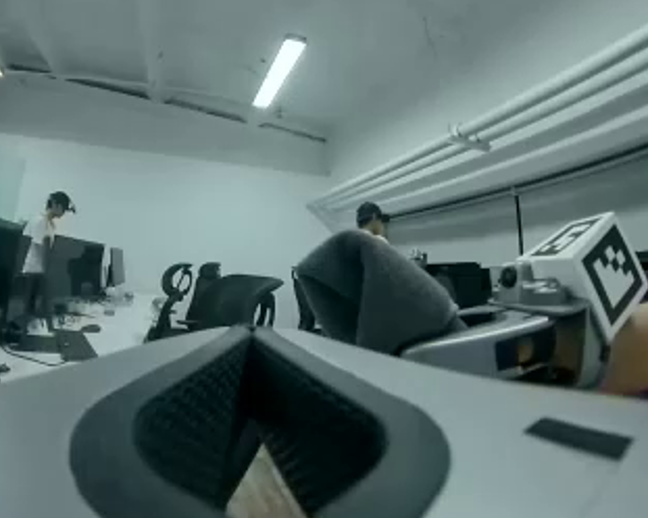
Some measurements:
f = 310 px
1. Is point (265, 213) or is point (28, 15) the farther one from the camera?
Point (265, 213).
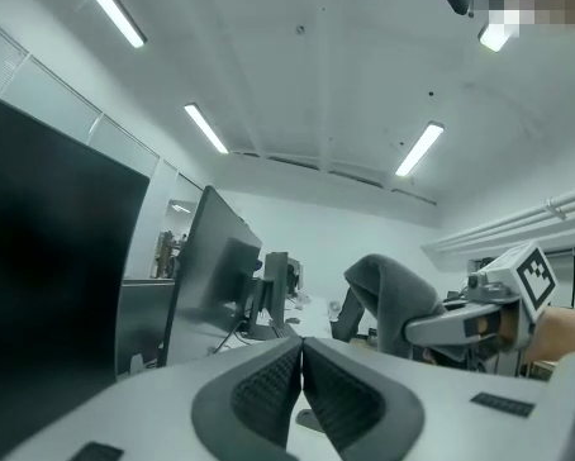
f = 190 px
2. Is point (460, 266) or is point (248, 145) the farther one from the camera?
Point (248, 145).
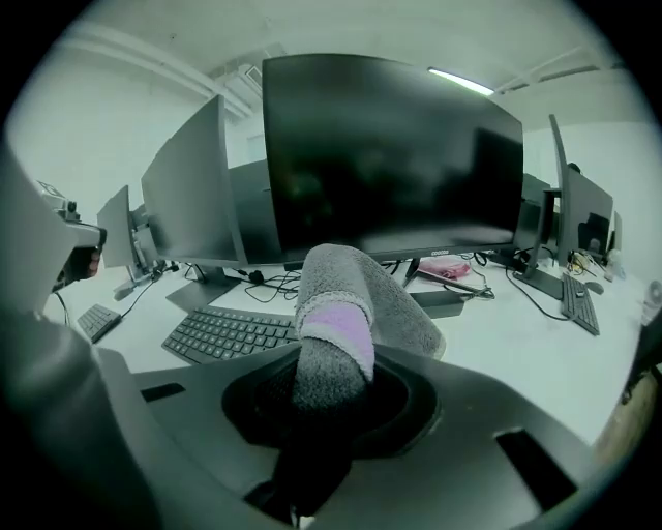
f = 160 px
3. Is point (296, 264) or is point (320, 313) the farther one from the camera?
Point (296, 264).
